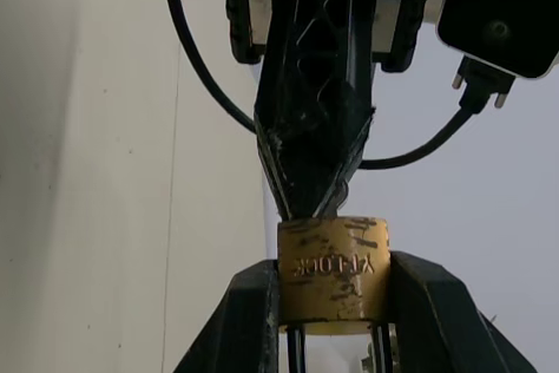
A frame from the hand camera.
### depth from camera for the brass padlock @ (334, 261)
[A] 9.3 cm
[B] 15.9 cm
A

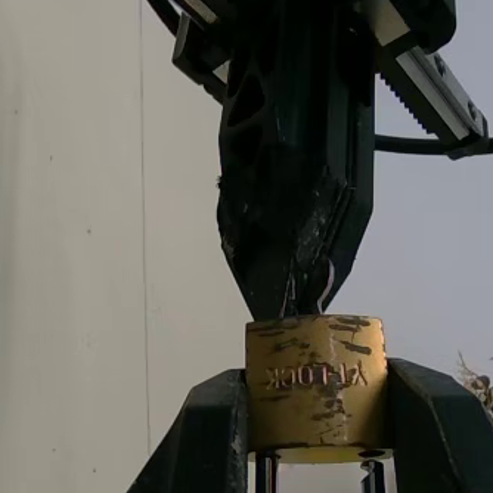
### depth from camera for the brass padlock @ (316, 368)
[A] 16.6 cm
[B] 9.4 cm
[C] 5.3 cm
B

